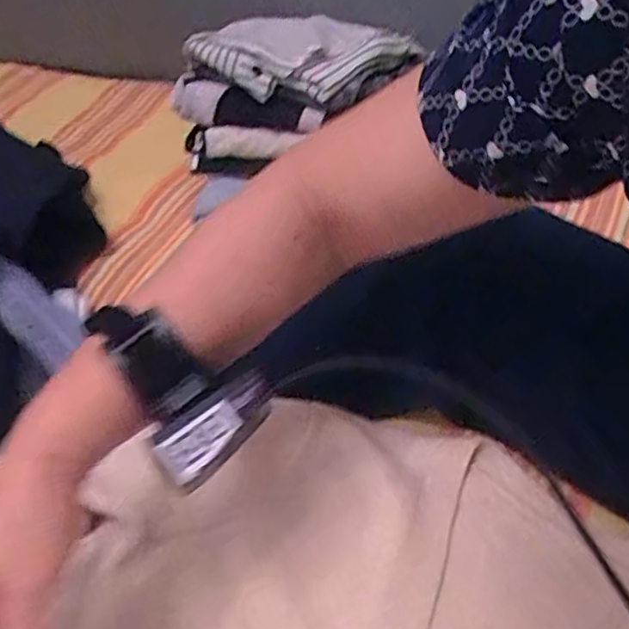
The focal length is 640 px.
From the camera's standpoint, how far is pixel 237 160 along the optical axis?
72.9cm

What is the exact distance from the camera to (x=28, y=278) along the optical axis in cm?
62.9

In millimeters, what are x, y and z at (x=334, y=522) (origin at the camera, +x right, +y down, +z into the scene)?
(14, 149, 464)

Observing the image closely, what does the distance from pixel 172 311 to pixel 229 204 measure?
69mm

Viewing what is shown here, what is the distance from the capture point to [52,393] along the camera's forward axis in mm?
323

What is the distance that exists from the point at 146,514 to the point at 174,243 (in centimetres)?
36.2

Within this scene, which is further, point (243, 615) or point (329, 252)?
point (243, 615)

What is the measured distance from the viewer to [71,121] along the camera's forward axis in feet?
3.103

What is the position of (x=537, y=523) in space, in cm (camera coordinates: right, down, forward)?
(16.1, 15.1, 46.4)

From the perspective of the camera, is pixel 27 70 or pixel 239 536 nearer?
pixel 239 536

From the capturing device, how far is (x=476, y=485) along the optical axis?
18.84 inches

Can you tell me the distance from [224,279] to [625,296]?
309mm

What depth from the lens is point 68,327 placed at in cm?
60.4

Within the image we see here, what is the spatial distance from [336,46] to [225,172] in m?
0.183

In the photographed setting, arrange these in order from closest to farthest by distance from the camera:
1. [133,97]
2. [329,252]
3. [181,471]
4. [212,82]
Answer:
[181,471] → [329,252] → [212,82] → [133,97]

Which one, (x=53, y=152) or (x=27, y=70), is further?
(x=27, y=70)

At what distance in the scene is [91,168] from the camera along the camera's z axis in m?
0.860

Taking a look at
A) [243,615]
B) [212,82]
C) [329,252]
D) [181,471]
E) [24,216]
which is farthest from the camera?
[24,216]

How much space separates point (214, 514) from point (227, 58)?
1.565 ft

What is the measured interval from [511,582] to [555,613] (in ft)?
0.102

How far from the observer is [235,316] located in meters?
0.354

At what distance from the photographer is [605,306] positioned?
0.476 m

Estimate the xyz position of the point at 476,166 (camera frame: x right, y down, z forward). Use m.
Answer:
(0.070, -0.064, 0.279)
